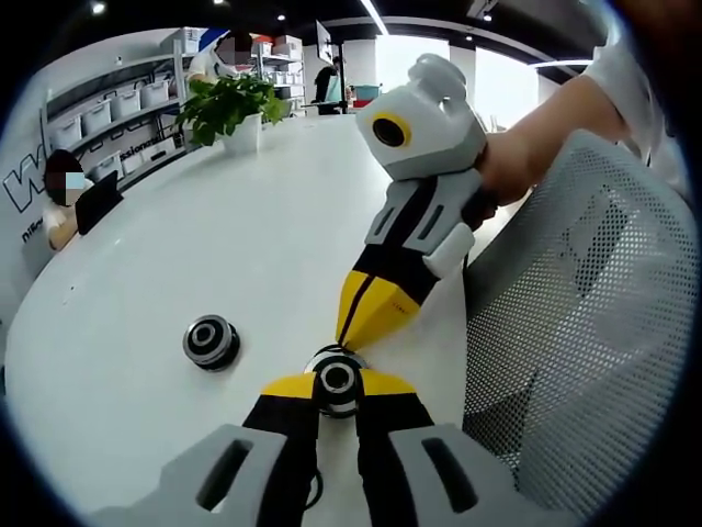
Between the surface at column 218, row 116 and the surface at column 161, row 340, the one lying at greater depth is the surface at column 218, row 116.
The 3D distance between the surface at column 393, row 388 and the surface at column 161, row 340 comes to 19.8 cm.
The real-world distance between the surface at column 473, row 316 and the surface at column 244, row 98 is approximately 74.4 cm.
For the surface at column 459, row 365 versus the surface at column 473, row 316, the deeper object is the surface at column 473, row 316.
The range from the camera to the surface at column 244, row 98 is 49.2 cm.
Measured from the camera, the farther of the surface at column 324, row 159 and the surface at column 393, row 388 is the surface at column 324, row 159.
Straight-line distance, the surface at column 218, row 116 to the surface at column 459, row 365: 79.1 cm.
